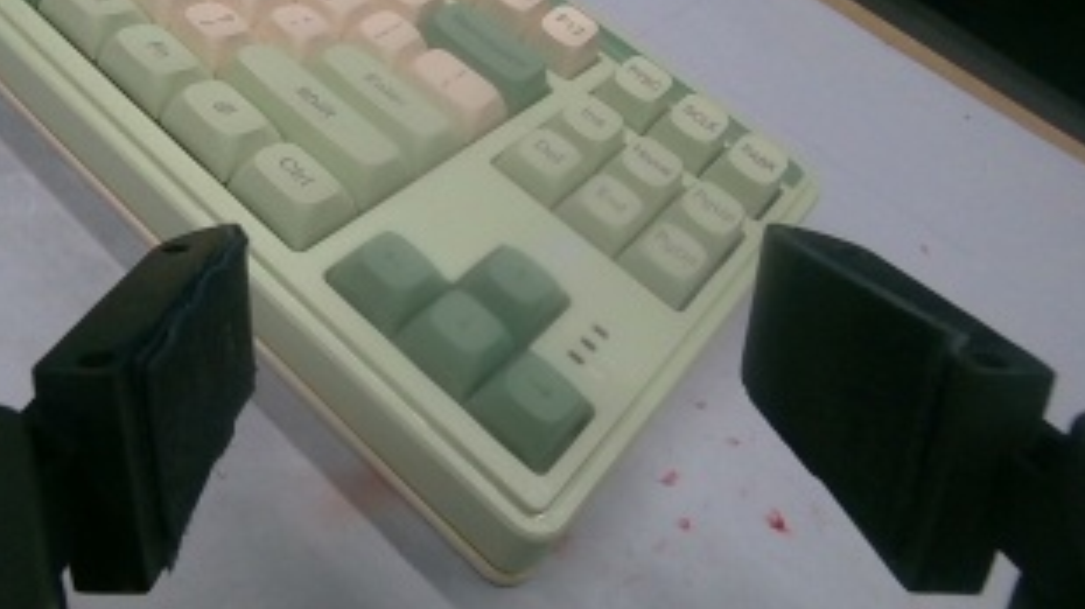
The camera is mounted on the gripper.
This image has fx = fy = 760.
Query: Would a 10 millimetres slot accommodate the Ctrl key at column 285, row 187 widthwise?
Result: nope
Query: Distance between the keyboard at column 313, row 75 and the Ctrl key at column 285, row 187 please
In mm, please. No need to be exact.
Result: about 43 millimetres
